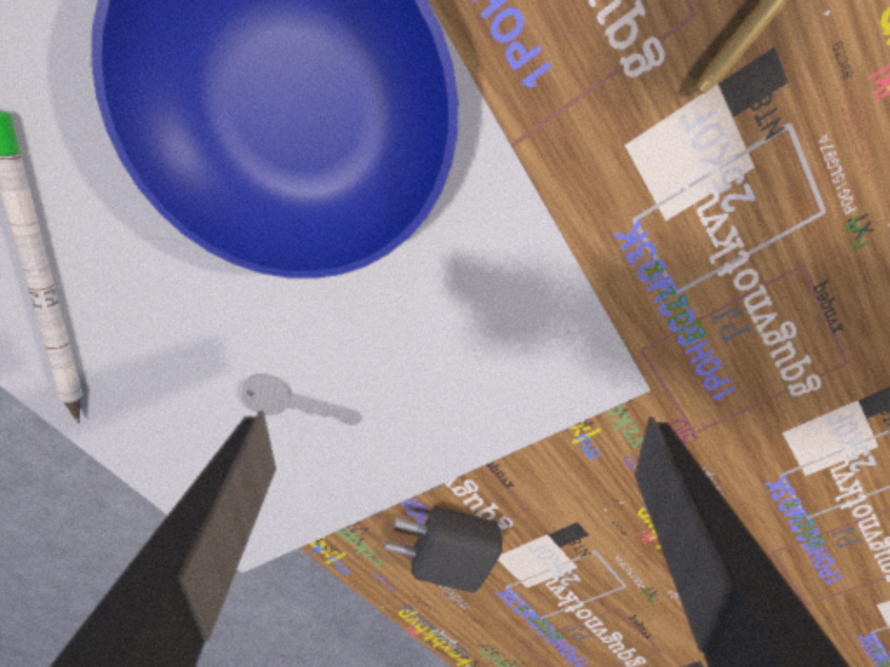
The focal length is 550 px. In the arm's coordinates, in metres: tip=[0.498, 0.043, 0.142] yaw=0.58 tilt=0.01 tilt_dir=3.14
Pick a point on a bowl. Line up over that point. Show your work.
Bowl: pixel (280, 124)
Going straight down, the gripper lands at: (458, 240)
Error right in the picture ~ -0.062 m
Error up in the picture ~ 0.043 m
Picture right, in the arm's axes = (cos(yaw), sin(yaw)) = (cos(0.58), sin(0.58)) = (0.836, 0.548)
Picture up, in the arm's axes = (-sin(yaw), cos(yaw)) = (-0.548, 0.836)
Move = error right * picture right + error up * picture up = -0.062 * (0.836, 0.548) + 0.043 * (-0.548, 0.836) = (-0.075, 0.002) m
Target = tip + move = (0.498, 0.043) + (-0.075, 0.002) = (0.423, 0.045) m
Distance to move = sqrt((-0.075)**2 + 0.002**2) = 0.075 m
Lined up already (within 0.02 m)? 0.075 >= 0.02, so no
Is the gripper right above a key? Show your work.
Key: pixel (282, 400)
Going straight down, the gripper lands at: (458, 240)
Error right in the picture ~ -0.081 m
Error up in the picture ~ -0.077 m
Picture right, in the arm's axes = (cos(yaw), sin(yaw)) = (cos(0.58), sin(0.58)) = (0.836, 0.548)
Picture up, in the arm's axes = (-sin(yaw), cos(yaw)) = (-0.548, 0.836)
Move = error right * picture right + error up * picture up = -0.081 * (0.836, 0.548) + (-0.077) * (-0.548, 0.836) = (-0.026, -0.109) m
Target = tip + move = (0.498, 0.043) + (-0.026, -0.109) = (0.472, -0.066) m
Distance to move = sqrt((-0.026)**2 + (-0.109)**2) = 0.112 m
Lined up (within 0.02 m)? 0.112 >= 0.02, so no
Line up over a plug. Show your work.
Plug: pixel (739, 42)
Going straight down, the gripper lands at: (458, 240)
Error right in the picture ~ 0.087 m
Error up in the picture ~ 0.069 m
Picture right, in the arm's axes = (cos(yaw), sin(yaw)) = (cos(0.58), sin(0.58)) = (0.836, 0.548)
Picture up, in the arm's axes = (-sin(yaw), cos(yaw)) = (-0.548, 0.836)
Move = error right * picture right + error up * picture up = 0.087 * (0.836, 0.548) + 0.069 * (-0.548, 0.836) = (0.035, 0.105) m
Target = tip + move = (0.498, 0.043) + (0.035, 0.105) = (0.533, 0.148) m
Distance to move = sqrt(0.035**2 + 0.105**2) = 0.111 m
Lined up already (within 0.02 m)? 0.111 >= 0.02, so no
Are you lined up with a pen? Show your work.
Pen: pixel (37, 266)
Going straight down, the gripper lands at: (458, 240)
Error right in the picture ~ -0.166 m
Error up in the picture ~ -0.009 m
Picture right, in the arm's axes = (cos(yaw), sin(yaw)) = (cos(0.58), sin(0.58)) = (0.836, 0.548)
Picture up, in the arm's axes = (-sin(yaw), cos(yaw)) = (-0.548, 0.836)
Move = error right * picture right + error up * picture up = -0.166 * (0.836, 0.548) + (-0.009) * (-0.548, 0.836) = (-0.134, -0.098) m
Target = tip + move = (0.498, 0.043) + (-0.134, -0.098) = (0.364, -0.055) m
Distance to move = sqrt((-0.134)**2 + (-0.098)**2) = 0.166 m
Lined up (within 0.02 m)? 0.166 >= 0.02, so no
